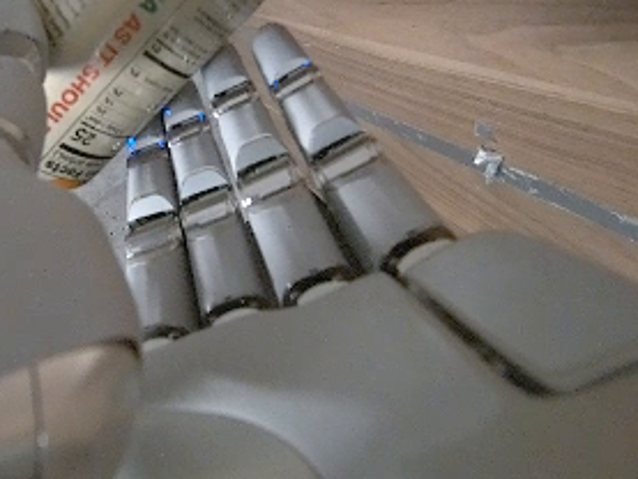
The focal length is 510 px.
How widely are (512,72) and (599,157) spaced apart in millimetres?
60

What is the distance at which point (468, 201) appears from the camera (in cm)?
47.1

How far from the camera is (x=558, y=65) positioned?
11.82 inches

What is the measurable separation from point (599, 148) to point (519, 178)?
0.076m

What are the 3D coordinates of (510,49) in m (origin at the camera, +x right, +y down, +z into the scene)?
(0.099, -0.098, 0.318)

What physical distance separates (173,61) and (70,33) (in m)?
0.027

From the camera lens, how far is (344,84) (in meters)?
0.526

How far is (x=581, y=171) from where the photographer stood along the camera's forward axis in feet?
1.112

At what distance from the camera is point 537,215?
0.403 meters

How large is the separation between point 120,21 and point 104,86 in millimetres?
17

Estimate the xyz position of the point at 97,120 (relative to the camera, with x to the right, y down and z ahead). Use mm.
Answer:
(-60, -30, 128)

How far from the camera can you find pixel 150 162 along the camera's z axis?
12.9cm

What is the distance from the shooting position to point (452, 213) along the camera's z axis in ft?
1.670

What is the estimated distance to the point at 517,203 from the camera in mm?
415

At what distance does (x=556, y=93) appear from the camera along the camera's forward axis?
314 mm

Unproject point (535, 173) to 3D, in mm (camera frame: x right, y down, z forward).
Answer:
(128, -40, 374)

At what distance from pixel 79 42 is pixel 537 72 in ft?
0.872
